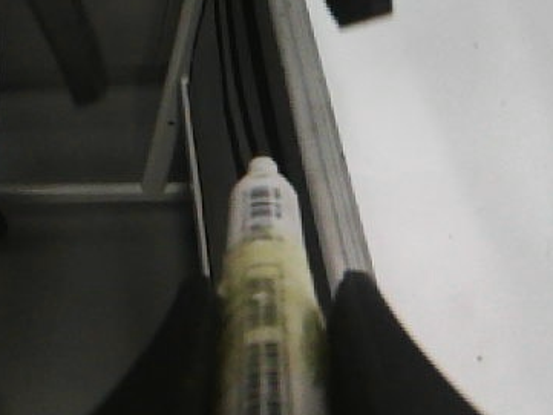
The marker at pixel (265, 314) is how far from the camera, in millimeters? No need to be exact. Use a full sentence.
The marker at pixel (265, 314) lies at roughly 98 millimetres from the camera.
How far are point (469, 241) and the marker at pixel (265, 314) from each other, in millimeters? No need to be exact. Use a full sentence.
Between point (469, 241) and the marker at pixel (265, 314), the distance is 227 millimetres.
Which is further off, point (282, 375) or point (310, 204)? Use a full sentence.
Checking point (282, 375) against point (310, 204), the farther from the camera turns out to be point (310, 204).
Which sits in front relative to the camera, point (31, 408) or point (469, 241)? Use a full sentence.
Of point (469, 241) and point (31, 408), the one nearer the lens is point (469, 241).
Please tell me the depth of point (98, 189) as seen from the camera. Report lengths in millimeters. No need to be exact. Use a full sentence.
The estimated depth of point (98, 189) from the camera is 1161 millimetres.
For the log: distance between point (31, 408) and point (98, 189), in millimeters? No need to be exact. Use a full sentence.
Going straight from point (31, 408) to point (98, 189) covers 320 millimetres.
